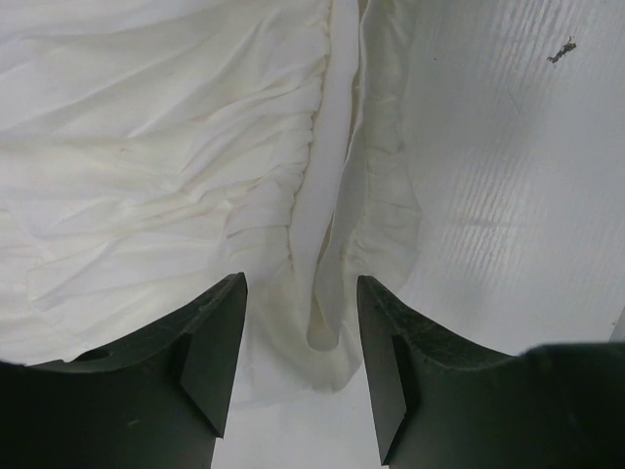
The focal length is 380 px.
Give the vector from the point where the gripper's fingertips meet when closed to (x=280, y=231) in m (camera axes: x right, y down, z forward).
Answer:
(-0.013, -0.021, 0.064)

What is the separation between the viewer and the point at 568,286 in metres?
0.20

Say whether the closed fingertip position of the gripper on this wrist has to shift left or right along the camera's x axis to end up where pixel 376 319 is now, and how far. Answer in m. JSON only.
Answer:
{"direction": "right", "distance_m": 0.022}

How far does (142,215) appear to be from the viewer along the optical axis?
22.1 cm

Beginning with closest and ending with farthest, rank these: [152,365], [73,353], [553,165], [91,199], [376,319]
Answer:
[152,365] < [376,319] < [553,165] < [91,199] < [73,353]

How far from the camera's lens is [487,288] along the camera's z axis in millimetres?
210

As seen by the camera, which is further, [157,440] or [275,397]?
[275,397]

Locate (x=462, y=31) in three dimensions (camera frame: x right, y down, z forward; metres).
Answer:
(0.069, -0.098, 0.179)

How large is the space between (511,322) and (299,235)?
0.421 ft

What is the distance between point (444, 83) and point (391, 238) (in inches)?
3.25

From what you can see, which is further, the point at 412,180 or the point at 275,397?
the point at 275,397

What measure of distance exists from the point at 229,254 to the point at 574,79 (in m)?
0.19

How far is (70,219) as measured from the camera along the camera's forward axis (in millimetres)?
224

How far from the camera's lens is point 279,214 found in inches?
8.28

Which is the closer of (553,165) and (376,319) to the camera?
(376,319)

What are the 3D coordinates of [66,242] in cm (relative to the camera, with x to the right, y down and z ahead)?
(-15.2, 0.2, 23.2)

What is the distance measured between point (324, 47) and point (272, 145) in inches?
2.14

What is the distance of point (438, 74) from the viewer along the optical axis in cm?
18.5

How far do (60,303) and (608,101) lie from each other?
1.076ft

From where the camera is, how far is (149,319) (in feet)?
0.80

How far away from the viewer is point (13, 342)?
0.873 feet

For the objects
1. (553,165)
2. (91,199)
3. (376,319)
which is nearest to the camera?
(376,319)

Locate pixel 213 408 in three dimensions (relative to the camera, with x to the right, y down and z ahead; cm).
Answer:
(-2.8, 4.6, 10.3)

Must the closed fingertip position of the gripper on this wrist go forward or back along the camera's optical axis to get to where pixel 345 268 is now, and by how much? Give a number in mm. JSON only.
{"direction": "forward", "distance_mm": 68}

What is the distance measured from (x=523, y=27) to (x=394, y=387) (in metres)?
0.18

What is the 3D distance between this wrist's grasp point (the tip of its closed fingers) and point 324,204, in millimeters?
66

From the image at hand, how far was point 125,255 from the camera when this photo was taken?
22.8 centimetres
